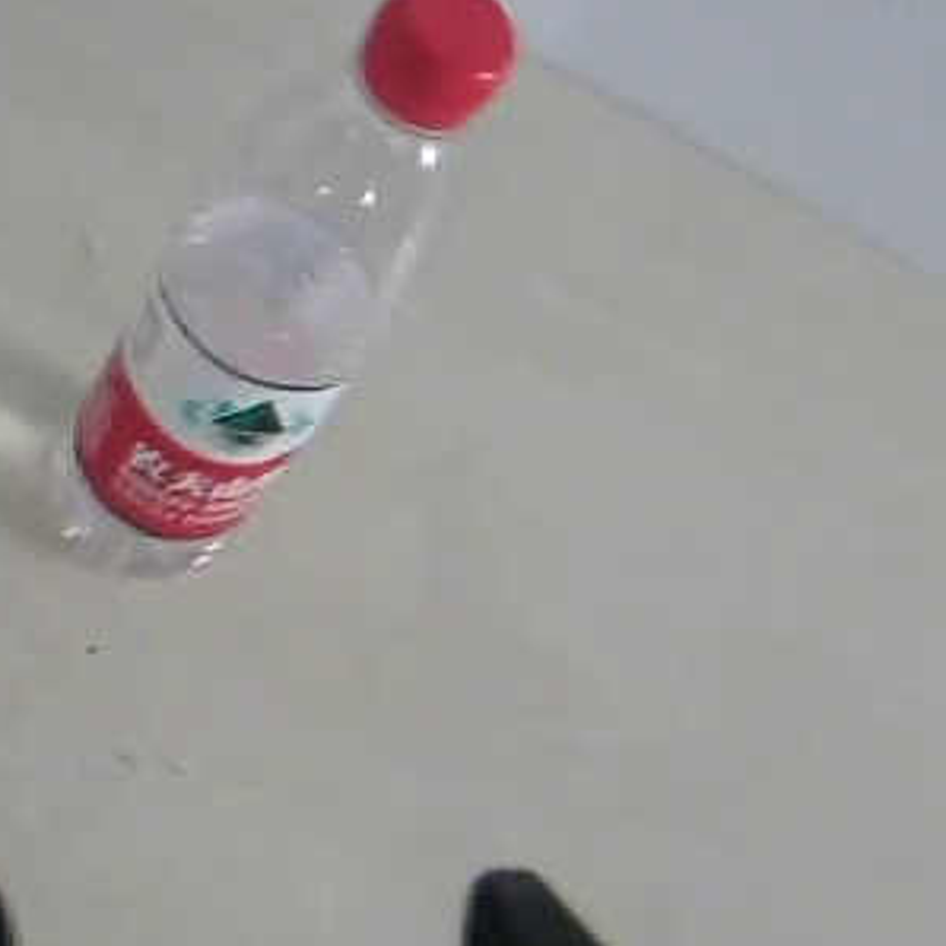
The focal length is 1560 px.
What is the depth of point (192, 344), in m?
0.42
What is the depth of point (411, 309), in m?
0.62
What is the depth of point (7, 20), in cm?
61.1
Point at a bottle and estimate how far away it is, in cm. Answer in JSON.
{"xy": [280, 280], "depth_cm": 39.9}
